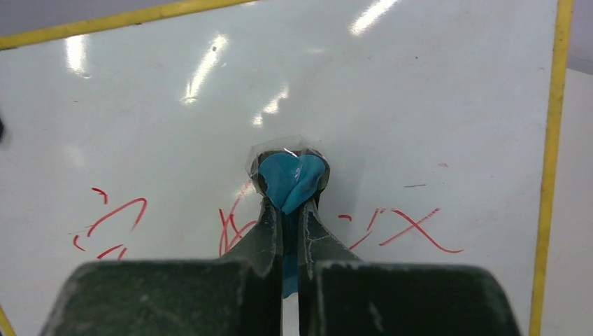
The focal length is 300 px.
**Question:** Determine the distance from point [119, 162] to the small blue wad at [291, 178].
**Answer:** Approx. 4.0 inches.

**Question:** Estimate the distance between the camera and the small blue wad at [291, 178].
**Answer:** Approx. 4.9 inches.

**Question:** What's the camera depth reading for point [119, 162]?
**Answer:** Approx. 6.4 inches.

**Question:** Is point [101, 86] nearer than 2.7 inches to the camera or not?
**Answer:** No.

